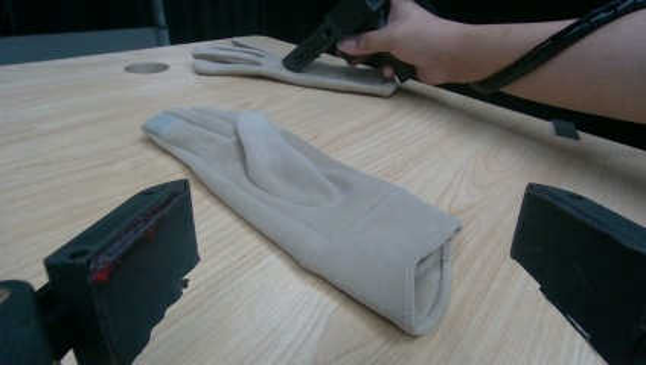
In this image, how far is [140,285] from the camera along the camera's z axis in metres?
0.069

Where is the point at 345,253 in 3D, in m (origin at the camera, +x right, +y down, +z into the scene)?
(0.011, 0.036, 0.170)

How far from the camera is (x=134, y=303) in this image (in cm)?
6.7

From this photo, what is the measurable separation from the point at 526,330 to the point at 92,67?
48.3 cm

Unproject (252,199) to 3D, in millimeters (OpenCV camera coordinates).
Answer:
(-44, 11, 206)

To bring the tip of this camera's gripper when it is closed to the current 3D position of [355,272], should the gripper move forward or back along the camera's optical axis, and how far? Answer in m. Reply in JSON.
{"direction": "forward", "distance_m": 0.046}

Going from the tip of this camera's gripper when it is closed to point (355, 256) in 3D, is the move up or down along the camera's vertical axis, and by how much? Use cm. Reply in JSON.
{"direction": "down", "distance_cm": 3.0}

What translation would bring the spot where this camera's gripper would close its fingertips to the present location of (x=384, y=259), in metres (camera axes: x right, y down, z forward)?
(0.021, 0.031, 0.053)

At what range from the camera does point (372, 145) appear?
28.3cm

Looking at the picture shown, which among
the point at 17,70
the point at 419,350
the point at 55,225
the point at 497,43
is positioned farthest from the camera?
the point at 17,70

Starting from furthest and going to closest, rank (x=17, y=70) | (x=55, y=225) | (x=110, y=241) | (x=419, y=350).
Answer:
(x=17, y=70) → (x=55, y=225) → (x=419, y=350) → (x=110, y=241)

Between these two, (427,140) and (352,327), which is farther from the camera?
(427,140)

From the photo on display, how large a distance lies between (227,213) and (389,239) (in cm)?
9.5

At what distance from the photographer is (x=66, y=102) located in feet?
0.991

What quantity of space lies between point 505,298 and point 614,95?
8.00 inches

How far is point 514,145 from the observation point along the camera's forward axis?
0.307 metres

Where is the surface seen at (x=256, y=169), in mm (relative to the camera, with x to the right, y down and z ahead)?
(-44, -9, 220)

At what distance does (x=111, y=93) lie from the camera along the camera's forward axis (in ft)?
1.078

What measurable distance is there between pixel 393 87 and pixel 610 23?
0.190 meters

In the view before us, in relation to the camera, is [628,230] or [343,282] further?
[343,282]

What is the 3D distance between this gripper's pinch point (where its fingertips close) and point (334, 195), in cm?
9.7

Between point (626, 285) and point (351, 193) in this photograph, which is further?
point (351, 193)

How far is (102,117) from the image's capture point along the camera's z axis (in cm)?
28.4

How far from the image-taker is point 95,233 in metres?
0.064

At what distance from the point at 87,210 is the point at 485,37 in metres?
0.338

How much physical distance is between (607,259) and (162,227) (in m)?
0.095

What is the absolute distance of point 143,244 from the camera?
0.230 ft
